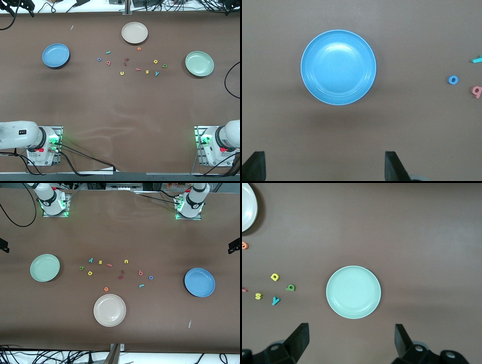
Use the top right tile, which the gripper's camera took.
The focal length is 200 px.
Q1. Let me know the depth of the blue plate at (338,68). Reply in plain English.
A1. I'd estimate 54.9 cm.

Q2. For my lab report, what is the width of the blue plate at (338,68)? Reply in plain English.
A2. I'd estimate 19.9 cm.

